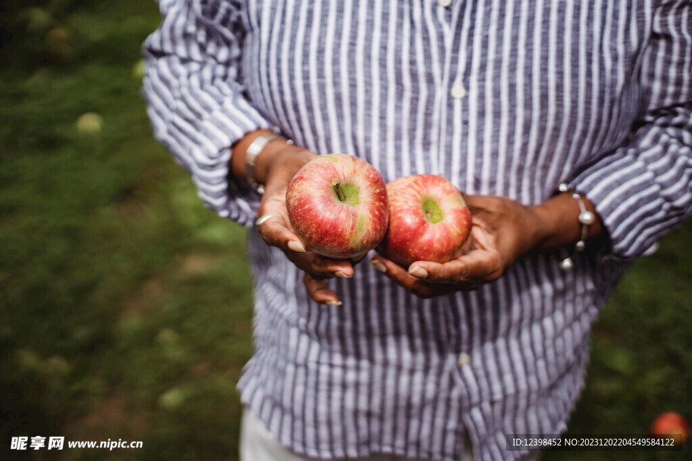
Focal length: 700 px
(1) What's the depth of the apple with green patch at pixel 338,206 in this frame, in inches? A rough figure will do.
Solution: 20
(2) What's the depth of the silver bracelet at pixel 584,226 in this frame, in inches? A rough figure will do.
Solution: 23
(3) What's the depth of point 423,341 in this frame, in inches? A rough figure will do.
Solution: 23
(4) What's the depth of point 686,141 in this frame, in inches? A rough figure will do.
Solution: 23
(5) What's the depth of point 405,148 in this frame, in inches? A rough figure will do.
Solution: 22
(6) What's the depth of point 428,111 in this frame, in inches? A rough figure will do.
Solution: 22
